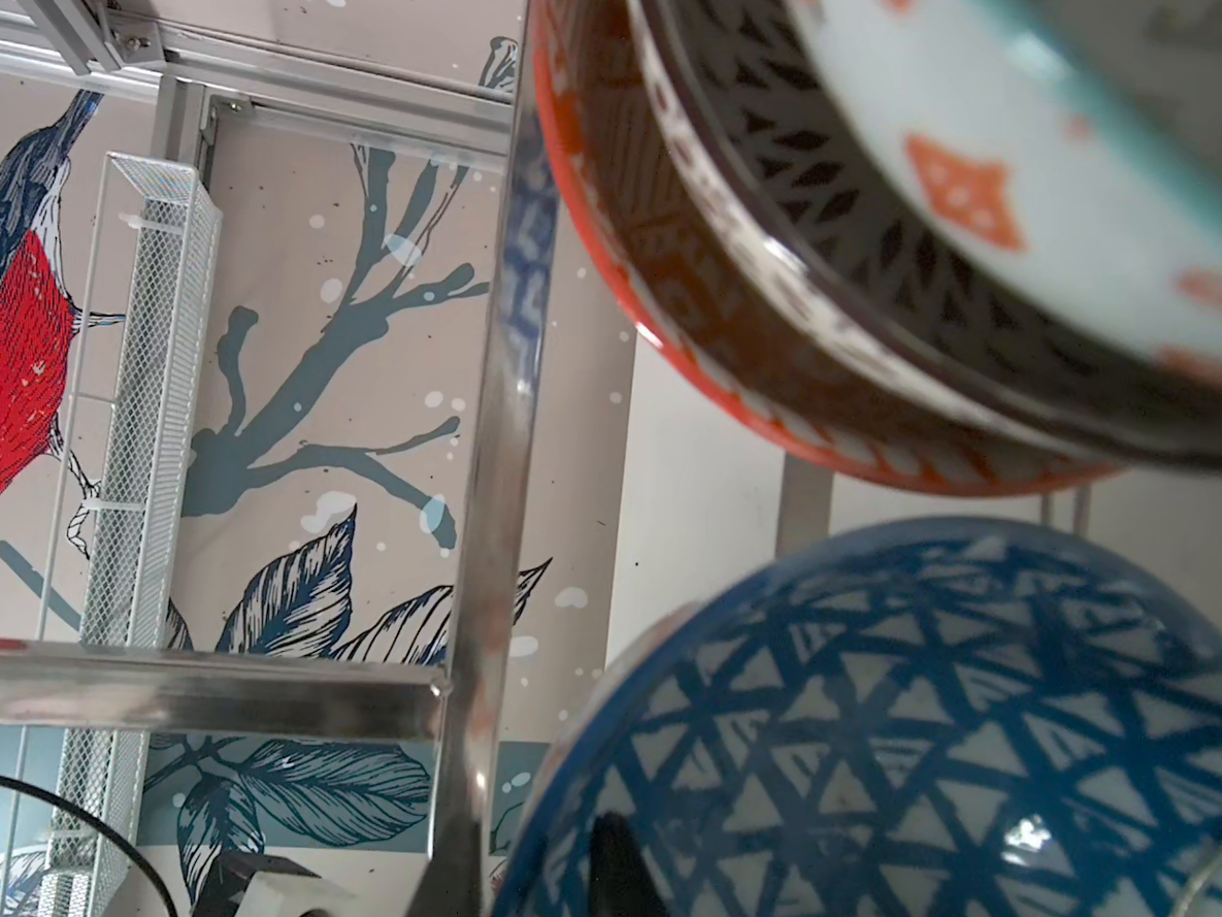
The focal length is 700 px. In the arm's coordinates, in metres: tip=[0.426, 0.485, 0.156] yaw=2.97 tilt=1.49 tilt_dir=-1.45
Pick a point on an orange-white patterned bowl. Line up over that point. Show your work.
Orange-white patterned bowl: at (819, 411)
Where the gripper would land: (1081, 894)
Gap right in the image ~ 0.052 m (as if seen from straight overhead; perspective puts the point's pixel left of the landing spot)
Gap up in the image ~ 0.034 m
Image right, in the arm's axes = (cos(yaw), sin(yaw)) = (cos(2.97), sin(2.97)) = (-0.985, 0.171)
Image up, in the arm's axes = (-sin(yaw), cos(yaw)) = (-0.171, -0.985)
Move = gap right * image right + gap up * image up = 0.052 * (-0.985, 0.171) + 0.034 * (-0.171, -0.985) = (-0.057, -0.025) m
Goal = tip + move = (0.426, 0.485) + (-0.057, -0.025) = (0.369, 0.460) m
Distance to move = sqrt((-0.057)**2 + (-0.025)**2) = 0.062 m
Lined up before moving (within 0.02 m)? 0.062 >= 0.02, so no
